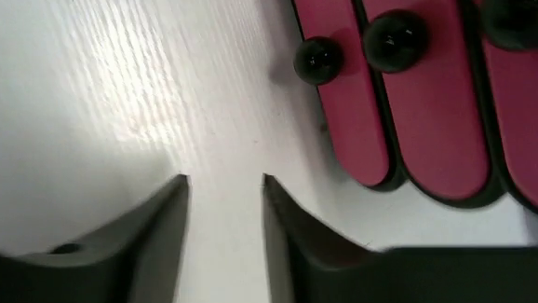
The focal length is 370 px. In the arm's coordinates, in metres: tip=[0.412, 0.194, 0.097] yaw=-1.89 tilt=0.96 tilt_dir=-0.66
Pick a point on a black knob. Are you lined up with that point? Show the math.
Black knob: pixel (396, 37)
Going straight down, the gripper lands at: (169, 168)
Offset right in the picture: about 0.080 m
Offset up in the picture: about 0.067 m
Picture right, in the arm's axes = (cos(yaw), sin(yaw)) = (cos(-1.89), sin(-1.89)) = (-0.314, -0.949)
Picture up, in the arm's axes = (-sin(yaw), cos(yaw)) = (0.949, -0.314)
Move = offset right * picture right + offset up * picture up = 0.080 * (-0.314, -0.949) + 0.067 * (0.949, -0.314) = (0.038, -0.097) m
New position = tip + move = (0.412, 0.194) + (0.038, -0.097) = (0.450, 0.097) m
Length of the move = sqrt(0.038^2 + (-0.097)^2) = 0.104 m
Lined up (within 0.02 m)? 0.104 >= 0.02, so no
